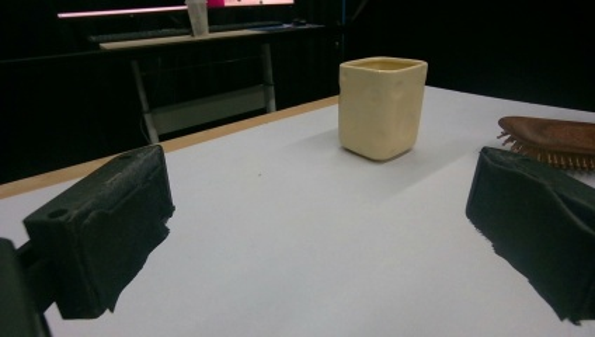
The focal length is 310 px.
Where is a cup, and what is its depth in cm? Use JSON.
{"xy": [380, 106], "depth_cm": 33.8}
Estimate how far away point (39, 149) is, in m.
1.475
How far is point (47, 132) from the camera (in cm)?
144.7
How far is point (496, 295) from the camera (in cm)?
20.4
